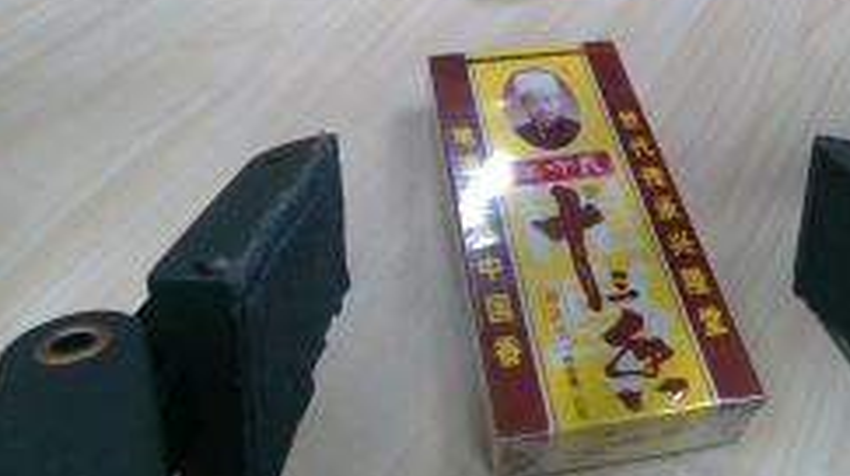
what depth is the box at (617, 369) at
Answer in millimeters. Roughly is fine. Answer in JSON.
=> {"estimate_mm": 163}
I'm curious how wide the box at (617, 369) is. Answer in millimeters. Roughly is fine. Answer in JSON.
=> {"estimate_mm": 58}
